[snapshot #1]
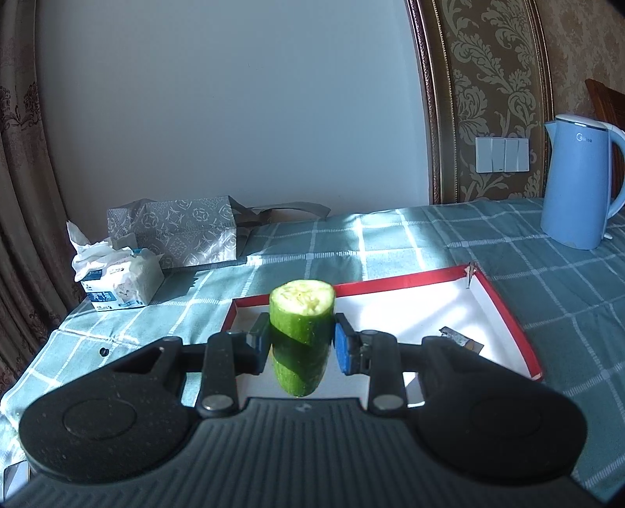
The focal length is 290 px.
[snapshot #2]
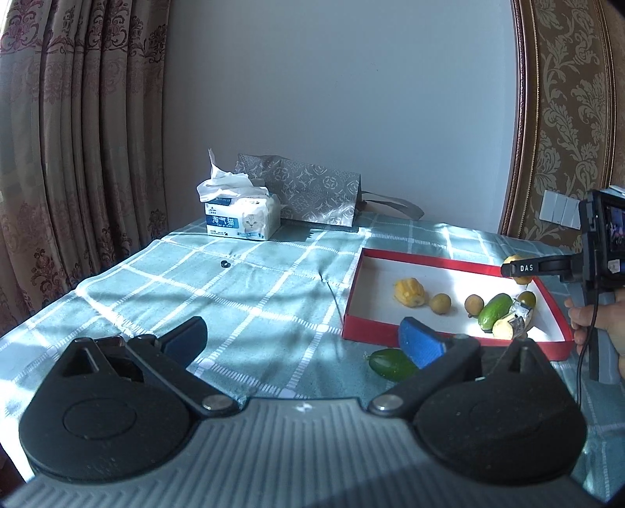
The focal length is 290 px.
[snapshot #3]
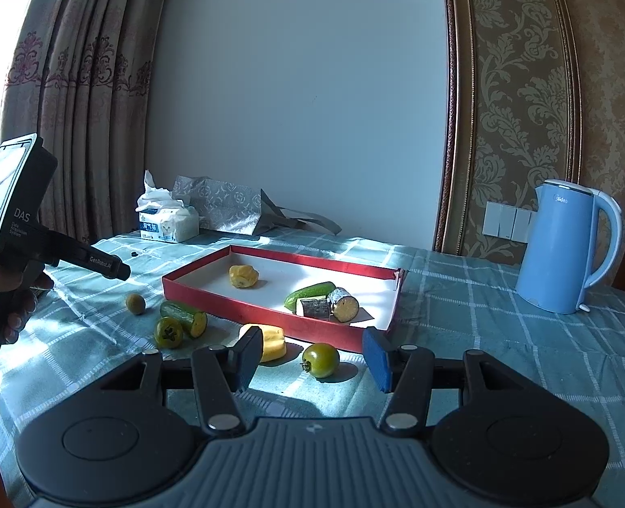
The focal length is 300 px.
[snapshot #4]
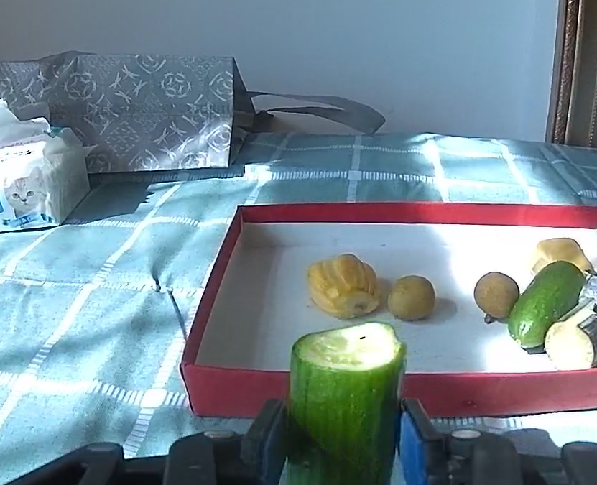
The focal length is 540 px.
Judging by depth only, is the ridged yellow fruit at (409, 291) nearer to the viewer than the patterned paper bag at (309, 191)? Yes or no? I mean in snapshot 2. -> yes
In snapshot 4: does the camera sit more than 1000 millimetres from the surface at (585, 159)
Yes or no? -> no
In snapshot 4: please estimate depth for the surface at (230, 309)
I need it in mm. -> 323 millimetres
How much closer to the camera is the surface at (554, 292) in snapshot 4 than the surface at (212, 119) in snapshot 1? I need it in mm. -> 410 millimetres
